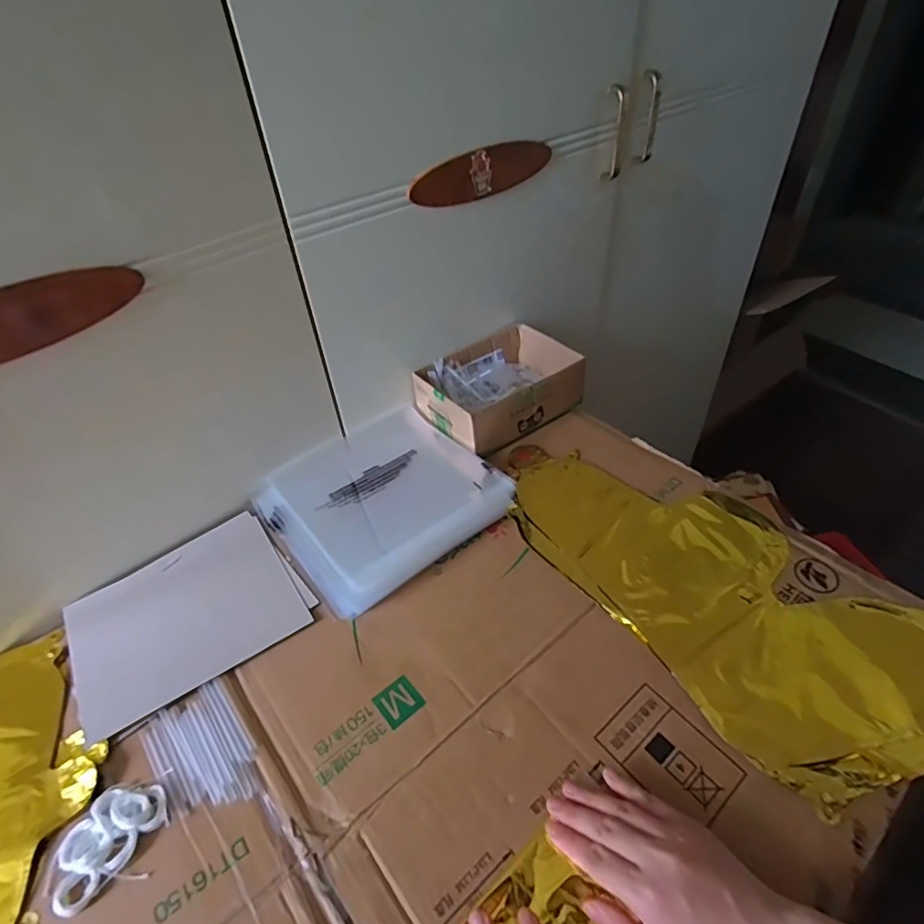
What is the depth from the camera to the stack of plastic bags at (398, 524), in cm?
60.7
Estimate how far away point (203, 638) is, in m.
0.515
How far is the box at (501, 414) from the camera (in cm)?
70.8
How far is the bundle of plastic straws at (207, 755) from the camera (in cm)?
42.6
